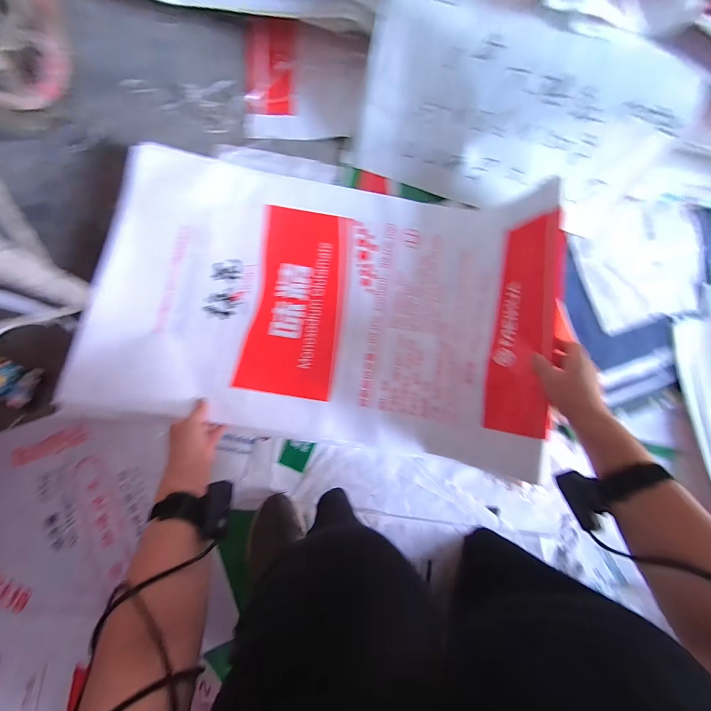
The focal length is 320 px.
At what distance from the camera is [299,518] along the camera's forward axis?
62.8cm

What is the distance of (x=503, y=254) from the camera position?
1.951 ft

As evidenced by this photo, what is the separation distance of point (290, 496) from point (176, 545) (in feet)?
0.893

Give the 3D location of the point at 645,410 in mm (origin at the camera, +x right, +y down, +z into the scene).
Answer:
(642, 121, 700)

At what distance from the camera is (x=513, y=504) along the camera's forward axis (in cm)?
66.5

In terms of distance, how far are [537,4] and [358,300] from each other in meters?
0.566

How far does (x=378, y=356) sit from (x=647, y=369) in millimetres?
589

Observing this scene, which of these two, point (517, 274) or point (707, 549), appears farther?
point (517, 274)

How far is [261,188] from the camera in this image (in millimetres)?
658

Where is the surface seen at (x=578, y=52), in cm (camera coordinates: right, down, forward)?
(37.0, -50.3, 52.4)

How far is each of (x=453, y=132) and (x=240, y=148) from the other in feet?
1.518

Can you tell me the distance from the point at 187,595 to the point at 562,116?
92.5cm

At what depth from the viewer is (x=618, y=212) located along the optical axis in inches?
26.65

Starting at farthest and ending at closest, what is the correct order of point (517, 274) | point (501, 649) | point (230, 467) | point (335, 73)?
point (335, 73) → point (230, 467) → point (517, 274) → point (501, 649)

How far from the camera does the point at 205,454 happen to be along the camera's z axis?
1.608 ft

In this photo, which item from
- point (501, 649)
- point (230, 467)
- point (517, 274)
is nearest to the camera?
point (501, 649)

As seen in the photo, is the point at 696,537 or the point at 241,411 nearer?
the point at 696,537

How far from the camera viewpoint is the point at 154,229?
0.584 meters

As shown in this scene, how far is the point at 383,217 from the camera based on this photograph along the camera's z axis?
0.666m

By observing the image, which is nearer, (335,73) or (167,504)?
(167,504)

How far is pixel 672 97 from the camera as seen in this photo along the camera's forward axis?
20.59 inches

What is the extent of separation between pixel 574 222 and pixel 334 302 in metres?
0.550

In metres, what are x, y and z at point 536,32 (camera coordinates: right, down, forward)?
(0.304, -0.543, 0.531)
